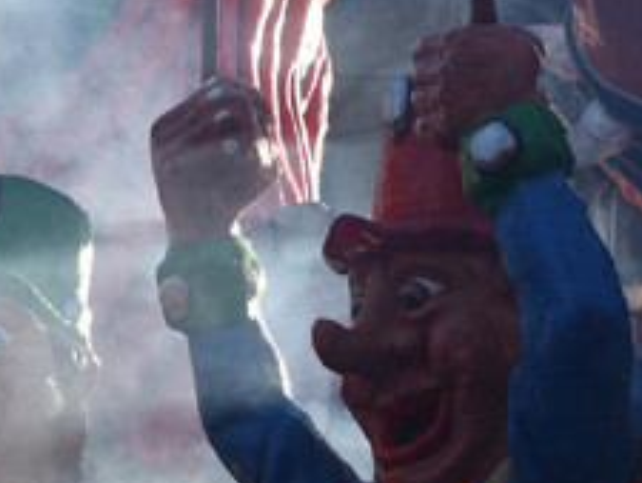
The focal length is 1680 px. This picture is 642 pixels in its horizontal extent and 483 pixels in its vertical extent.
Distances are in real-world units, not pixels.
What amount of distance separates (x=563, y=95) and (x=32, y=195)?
2.03 meters

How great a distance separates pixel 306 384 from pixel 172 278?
871 mm

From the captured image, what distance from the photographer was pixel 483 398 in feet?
8.37

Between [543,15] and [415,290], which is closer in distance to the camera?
[415,290]

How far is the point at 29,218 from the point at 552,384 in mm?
1265

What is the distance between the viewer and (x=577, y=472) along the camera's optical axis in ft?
7.70

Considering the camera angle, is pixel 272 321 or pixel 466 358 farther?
pixel 272 321

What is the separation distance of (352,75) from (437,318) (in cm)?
600

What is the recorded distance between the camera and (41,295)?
314 cm

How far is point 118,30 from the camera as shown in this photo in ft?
12.5

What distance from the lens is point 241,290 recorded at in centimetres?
287

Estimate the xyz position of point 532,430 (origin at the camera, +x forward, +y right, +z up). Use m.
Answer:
(2.34, 0.29, -0.26)

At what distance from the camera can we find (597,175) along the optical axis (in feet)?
15.0

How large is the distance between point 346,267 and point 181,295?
0.33m

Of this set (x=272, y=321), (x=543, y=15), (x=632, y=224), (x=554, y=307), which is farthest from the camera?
(x=543, y=15)

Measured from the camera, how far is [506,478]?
2.44m

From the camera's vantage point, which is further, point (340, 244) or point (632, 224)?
point (632, 224)

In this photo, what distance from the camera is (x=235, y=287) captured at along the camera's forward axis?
287cm

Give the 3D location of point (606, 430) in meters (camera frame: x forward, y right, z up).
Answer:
(2.36, 0.40, -0.26)

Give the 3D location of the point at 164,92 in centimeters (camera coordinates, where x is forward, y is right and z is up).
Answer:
(378, -36, 34)

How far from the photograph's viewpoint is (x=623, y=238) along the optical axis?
5.76 m

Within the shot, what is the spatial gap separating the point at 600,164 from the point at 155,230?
1.05 meters

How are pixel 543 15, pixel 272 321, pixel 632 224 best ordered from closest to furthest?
1. pixel 272 321
2. pixel 632 224
3. pixel 543 15
